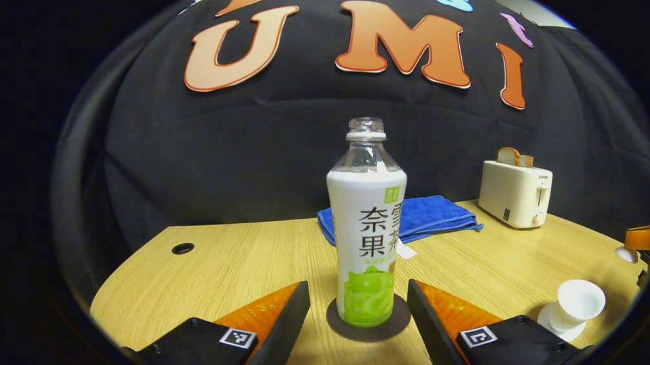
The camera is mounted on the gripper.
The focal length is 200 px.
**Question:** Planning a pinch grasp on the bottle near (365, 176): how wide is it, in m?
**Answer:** ~0.046 metres

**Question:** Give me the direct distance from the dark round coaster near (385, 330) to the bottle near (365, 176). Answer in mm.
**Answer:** ~171 millimetres

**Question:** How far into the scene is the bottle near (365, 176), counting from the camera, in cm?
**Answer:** ~12.2 centimetres

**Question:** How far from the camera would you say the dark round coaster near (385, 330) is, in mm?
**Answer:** ~165 millimetres

